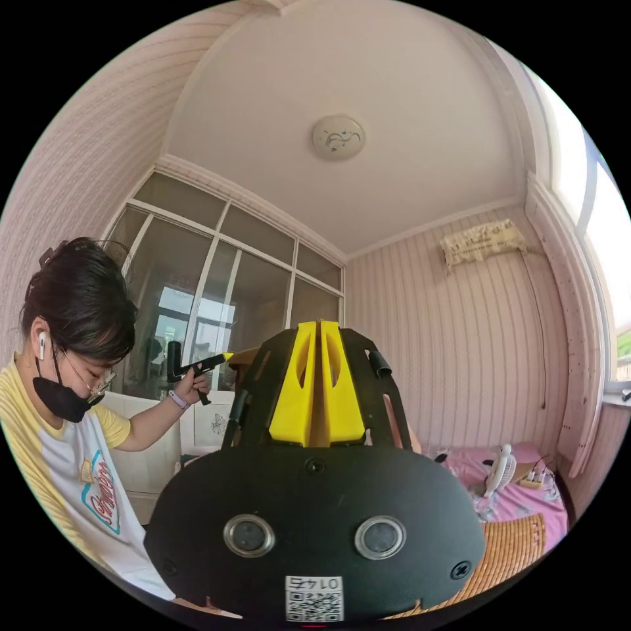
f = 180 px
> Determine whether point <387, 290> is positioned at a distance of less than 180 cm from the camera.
No.
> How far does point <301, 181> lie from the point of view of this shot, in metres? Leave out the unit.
1.809
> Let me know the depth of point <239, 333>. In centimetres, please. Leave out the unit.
197.2
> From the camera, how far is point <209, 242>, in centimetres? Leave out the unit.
180.5
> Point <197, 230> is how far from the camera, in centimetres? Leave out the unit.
168.2
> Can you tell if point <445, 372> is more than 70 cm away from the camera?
Yes.
